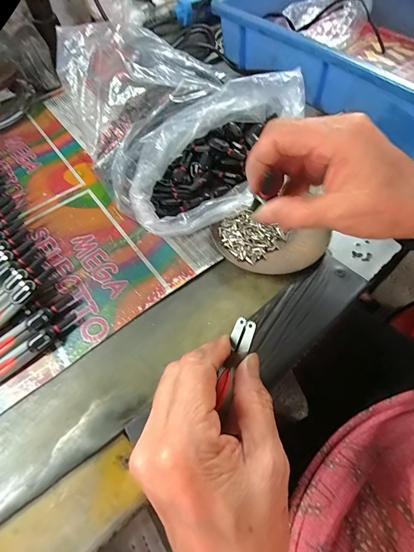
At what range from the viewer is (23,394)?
0.244 m

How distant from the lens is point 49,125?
429 mm

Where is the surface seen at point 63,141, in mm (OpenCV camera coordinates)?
(-196, -185, 406)

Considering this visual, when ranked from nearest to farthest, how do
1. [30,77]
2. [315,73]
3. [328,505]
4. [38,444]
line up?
[38,444]
[328,505]
[315,73]
[30,77]

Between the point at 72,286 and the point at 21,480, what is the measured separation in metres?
0.152

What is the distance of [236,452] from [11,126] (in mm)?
514

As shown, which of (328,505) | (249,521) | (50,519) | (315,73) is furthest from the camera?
(315,73)

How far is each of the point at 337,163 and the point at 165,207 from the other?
18.4cm

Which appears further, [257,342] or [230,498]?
[257,342]

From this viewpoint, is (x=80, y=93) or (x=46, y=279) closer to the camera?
(x=46, y=279)

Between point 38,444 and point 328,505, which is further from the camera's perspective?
point 328,505

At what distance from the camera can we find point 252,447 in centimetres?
14.5

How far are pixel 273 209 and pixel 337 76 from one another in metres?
0.272

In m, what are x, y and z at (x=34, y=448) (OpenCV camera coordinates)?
(-0.124, 0.124, 0.222)

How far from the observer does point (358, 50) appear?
1.550 ft

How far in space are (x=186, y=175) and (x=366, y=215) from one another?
218mm

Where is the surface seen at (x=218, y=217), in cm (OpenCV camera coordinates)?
(1.1, -5.7, 29.0)

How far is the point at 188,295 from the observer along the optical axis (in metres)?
0.276

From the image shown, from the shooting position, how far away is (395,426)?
11.10 inches

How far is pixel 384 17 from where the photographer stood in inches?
18.95

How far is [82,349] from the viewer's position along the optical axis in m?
0.260

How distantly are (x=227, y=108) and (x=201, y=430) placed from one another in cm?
30.1

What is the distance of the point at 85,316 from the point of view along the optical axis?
0.275m
